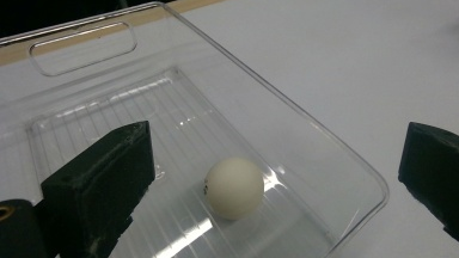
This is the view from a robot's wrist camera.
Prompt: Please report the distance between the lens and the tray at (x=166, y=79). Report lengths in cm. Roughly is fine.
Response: Looks like 29 centimetres.

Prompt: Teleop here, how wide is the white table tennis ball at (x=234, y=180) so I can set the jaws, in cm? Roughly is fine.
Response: 4 centimetres, roughly.

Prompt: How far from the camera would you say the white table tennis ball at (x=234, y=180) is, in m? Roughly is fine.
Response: Looks like 0.16 metres.

